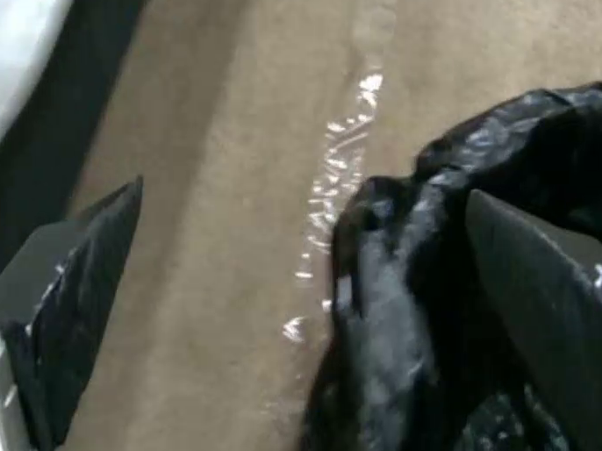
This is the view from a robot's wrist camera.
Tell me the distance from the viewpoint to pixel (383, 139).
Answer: 52.5 cm
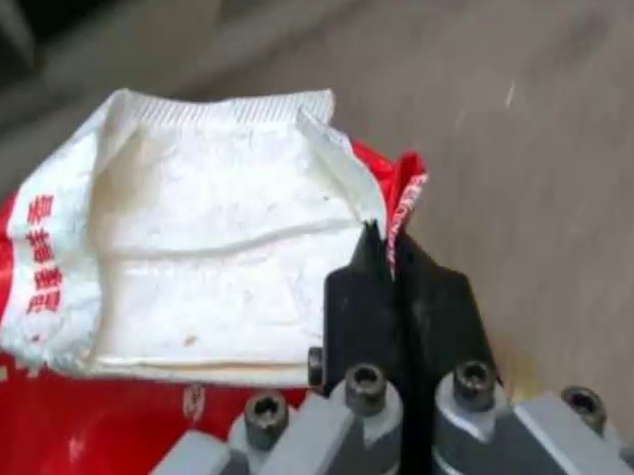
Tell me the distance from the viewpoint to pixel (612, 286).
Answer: 27.9 cm
